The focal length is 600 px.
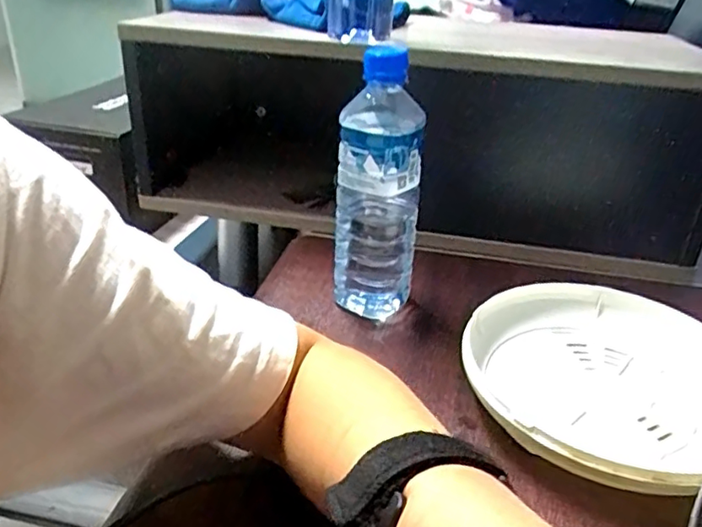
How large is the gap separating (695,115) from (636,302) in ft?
0.71

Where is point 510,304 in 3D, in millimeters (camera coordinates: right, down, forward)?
(134, 34, 501)

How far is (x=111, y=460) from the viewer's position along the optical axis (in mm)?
295

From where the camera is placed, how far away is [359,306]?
0.52 m

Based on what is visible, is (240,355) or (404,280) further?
(404,280)

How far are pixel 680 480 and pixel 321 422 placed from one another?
0.684ft

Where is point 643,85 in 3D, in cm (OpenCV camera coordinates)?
(26.7, -16.2, 54.8)

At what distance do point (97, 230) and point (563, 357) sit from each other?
1.178 feet

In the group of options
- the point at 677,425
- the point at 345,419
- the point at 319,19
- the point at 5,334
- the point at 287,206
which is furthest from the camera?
the point at 287,206

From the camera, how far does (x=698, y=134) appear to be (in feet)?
2.02

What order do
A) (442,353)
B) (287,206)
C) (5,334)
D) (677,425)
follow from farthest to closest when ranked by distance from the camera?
1. (287,206)
2. (442,353)
3. (677,425)
4. (5,334)

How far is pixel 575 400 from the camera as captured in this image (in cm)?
43.0

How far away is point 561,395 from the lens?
0.43 meters

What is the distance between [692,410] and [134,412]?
36.5 cm

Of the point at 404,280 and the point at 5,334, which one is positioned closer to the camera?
the point at 5,334

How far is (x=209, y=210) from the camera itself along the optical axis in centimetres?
68.1

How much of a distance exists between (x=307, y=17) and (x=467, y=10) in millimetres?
856

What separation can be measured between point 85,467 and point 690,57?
25.36 inches

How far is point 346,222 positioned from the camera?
0.51 metres

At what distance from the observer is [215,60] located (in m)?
0.64

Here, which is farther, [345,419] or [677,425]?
[677,425]

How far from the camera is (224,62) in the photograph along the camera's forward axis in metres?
0.64

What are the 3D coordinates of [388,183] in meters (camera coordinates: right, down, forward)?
(0.029, -0.062, 0.464)
